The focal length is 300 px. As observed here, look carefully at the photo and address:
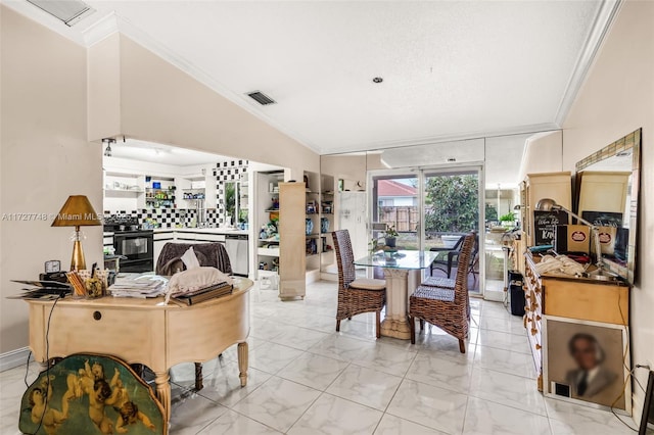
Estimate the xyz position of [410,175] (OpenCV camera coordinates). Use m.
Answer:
(1.38, -0.70, 4.93)

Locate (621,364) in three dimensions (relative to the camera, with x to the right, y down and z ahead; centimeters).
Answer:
(184, 91, 186)

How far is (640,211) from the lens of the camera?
170cm

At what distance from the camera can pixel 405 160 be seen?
4.91m

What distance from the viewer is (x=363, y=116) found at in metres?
4.00

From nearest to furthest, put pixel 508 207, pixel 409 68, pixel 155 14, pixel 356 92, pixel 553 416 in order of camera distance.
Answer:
pixel 553 416
pixel 155 14
pixel 409 68
pixel 356 92
pixel 508 207

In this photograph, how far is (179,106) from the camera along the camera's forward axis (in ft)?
9.78

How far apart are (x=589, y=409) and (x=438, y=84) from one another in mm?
2880

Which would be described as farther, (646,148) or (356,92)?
(356,92)

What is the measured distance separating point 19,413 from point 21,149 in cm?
203

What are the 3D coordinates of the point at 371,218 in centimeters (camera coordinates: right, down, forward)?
(78, 1, 522)

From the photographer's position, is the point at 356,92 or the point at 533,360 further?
the point at 356,92

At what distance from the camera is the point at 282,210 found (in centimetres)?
462

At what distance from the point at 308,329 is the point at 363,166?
9.83ft

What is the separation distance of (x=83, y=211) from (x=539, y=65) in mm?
3798

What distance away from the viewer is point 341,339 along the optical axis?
3.07 metres

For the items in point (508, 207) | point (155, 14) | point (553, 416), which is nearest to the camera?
point (553, 416)

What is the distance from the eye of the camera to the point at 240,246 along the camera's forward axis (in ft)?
18.8

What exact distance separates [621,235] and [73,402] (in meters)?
3.43

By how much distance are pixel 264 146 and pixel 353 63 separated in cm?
188

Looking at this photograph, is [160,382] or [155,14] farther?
[155,14]

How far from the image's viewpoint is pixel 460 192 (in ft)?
15.1

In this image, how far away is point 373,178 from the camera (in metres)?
5.20
